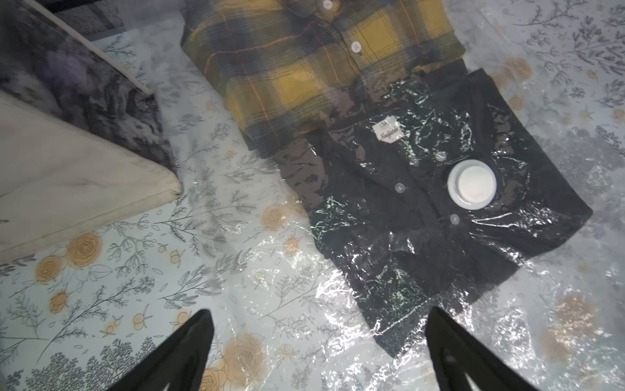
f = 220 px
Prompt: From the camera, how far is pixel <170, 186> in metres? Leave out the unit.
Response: 0.248

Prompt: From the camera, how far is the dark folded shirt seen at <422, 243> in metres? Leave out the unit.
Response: 0.239

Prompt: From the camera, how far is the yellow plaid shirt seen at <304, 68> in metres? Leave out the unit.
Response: 0.254

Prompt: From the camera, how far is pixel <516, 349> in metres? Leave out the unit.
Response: 0.230

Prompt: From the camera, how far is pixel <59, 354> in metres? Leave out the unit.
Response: 0.227

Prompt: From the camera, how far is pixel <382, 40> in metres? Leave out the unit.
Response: 0.259

